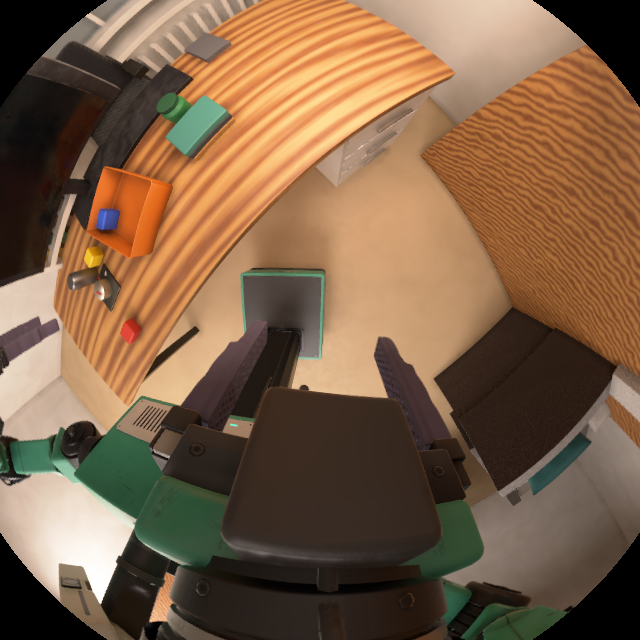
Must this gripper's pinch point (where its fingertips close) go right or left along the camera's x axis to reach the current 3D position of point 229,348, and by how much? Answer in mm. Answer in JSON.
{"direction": "left", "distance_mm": 51}

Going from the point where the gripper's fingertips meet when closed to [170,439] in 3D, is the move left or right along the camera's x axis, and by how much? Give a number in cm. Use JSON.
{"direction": "left", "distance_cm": 5.0}

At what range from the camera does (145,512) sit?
2.7cm

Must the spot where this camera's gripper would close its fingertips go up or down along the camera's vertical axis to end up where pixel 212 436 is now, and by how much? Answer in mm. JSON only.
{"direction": "down", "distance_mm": 19}

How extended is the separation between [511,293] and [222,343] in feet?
6.437

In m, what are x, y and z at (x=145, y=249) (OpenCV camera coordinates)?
(-0.456, -0.184, 0.466)

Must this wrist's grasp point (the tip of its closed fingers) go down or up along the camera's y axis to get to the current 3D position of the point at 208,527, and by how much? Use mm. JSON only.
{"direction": "down", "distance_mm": 28}

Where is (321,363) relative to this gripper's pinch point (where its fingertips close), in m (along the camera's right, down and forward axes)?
(0.008, 0.261, 1.278)

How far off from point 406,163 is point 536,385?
1.356m

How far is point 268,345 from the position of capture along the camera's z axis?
0.944 m

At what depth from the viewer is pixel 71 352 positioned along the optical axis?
1597 millimetres

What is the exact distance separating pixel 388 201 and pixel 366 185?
5.76 inches

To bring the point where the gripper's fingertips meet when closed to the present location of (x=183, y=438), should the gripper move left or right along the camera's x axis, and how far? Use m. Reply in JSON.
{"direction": "left", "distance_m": 0.040}

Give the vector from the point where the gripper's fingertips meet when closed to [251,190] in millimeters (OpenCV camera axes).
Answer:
(-157, -309, 286)

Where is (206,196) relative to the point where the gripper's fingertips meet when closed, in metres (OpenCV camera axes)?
(-0.275, -0.312, 0.289)

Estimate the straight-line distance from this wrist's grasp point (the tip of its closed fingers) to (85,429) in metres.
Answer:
0.429

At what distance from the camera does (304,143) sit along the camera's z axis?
1.354 feet

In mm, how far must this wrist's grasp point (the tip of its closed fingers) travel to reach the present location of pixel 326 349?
1254

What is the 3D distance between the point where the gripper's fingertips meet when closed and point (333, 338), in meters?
1.221

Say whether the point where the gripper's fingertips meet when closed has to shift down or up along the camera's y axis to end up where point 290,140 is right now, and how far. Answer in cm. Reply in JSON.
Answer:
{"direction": "up", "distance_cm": 41.9}
